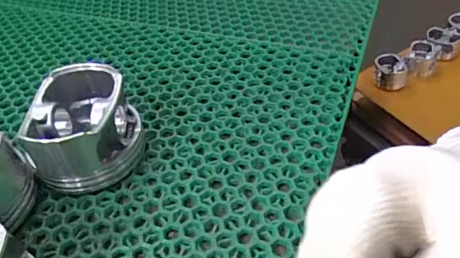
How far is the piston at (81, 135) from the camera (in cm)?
27.3
